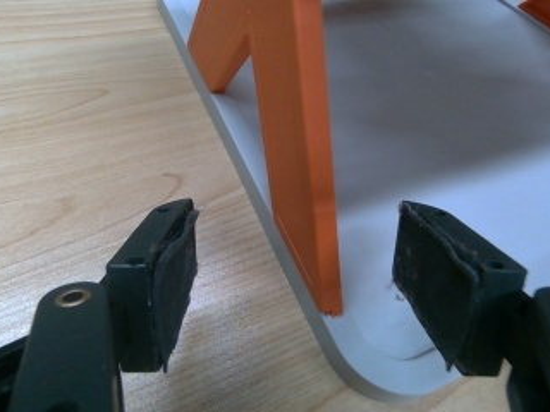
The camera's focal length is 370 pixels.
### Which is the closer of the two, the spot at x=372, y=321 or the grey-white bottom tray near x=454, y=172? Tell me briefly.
The spot at x=372, y=321 is closest.

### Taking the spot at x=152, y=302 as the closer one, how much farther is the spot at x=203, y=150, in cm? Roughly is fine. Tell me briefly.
Something like 9 cm.

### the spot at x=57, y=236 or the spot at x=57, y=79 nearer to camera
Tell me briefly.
The spot at x=57, y=236, I think.

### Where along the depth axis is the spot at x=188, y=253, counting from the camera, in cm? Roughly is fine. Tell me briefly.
The depth is 9 cm.

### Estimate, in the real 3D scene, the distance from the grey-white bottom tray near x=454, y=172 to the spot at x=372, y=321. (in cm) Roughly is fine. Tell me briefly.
They're about 8 cm apart.

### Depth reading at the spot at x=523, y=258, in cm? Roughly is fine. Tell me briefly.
Estimated at 14 cm.

